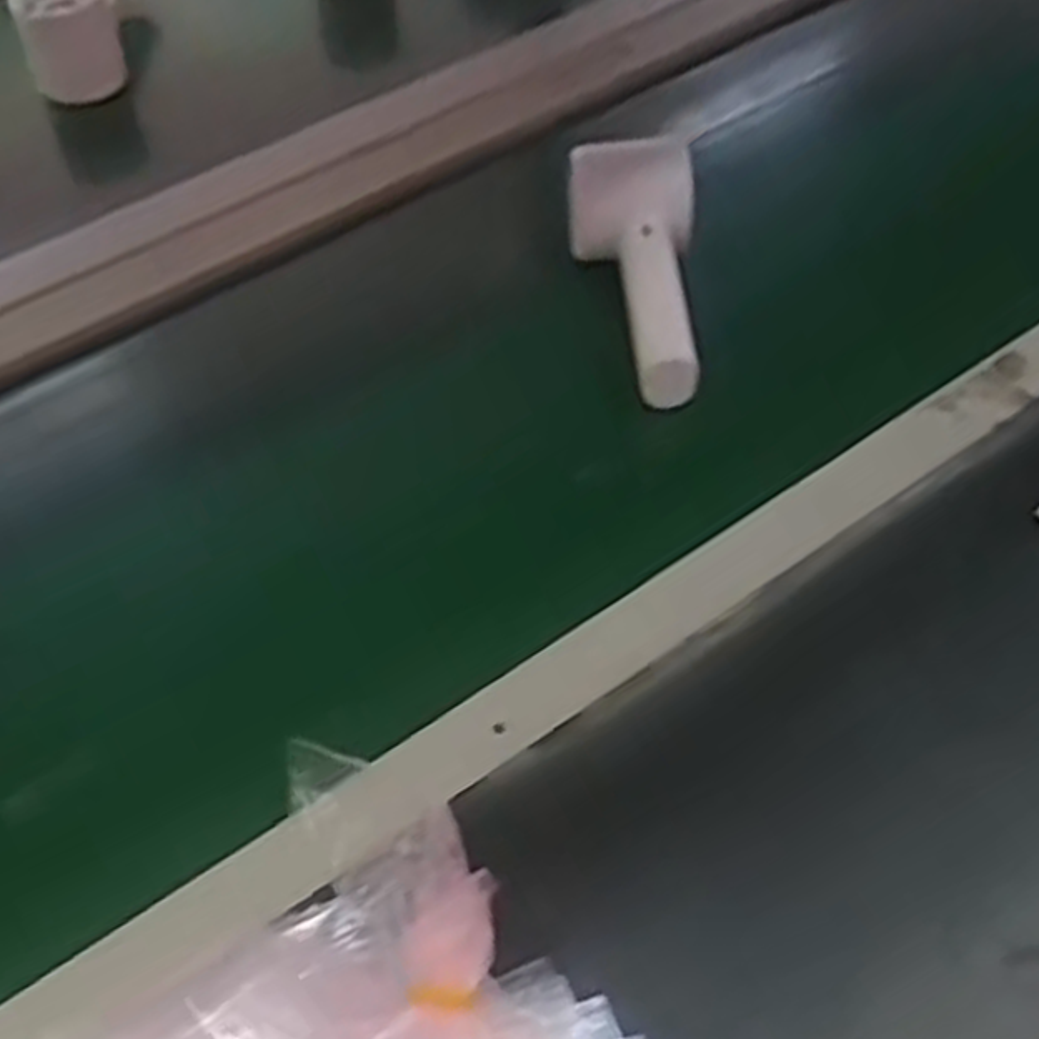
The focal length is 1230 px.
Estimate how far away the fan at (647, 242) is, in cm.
60.1
